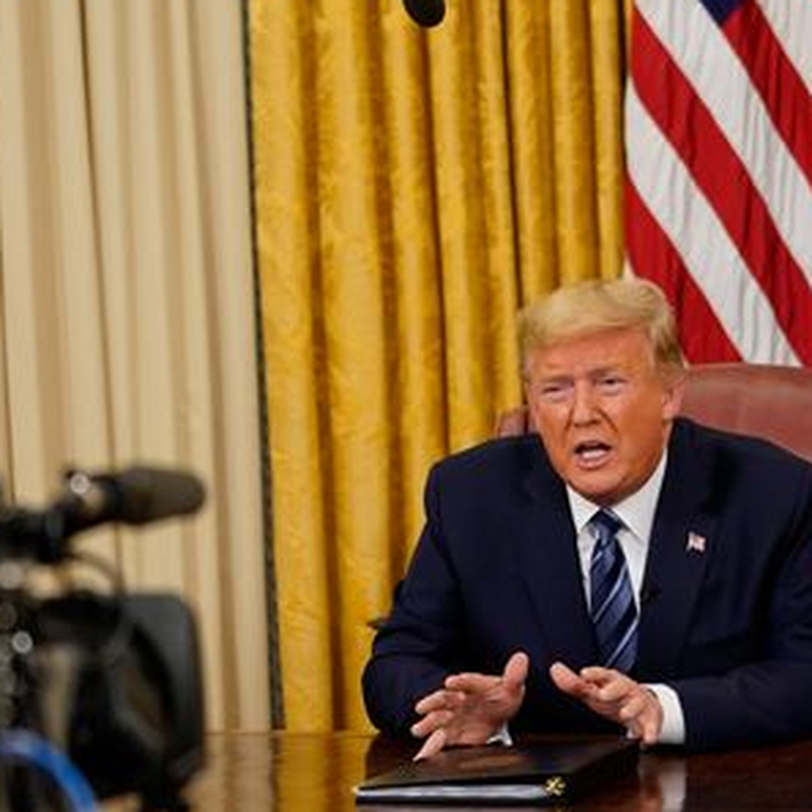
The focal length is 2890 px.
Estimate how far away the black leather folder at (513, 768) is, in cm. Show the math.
Edges: (358, 784), (632, 767)
Physical size: about 29.8 cm
Apparent size = sqrt((632 - 358)^2 + (784 - 767)^2) = 275 px
Distance = focal length * physical size / apparent size = 2890 * 29.8 / 275 = 313.2 cm
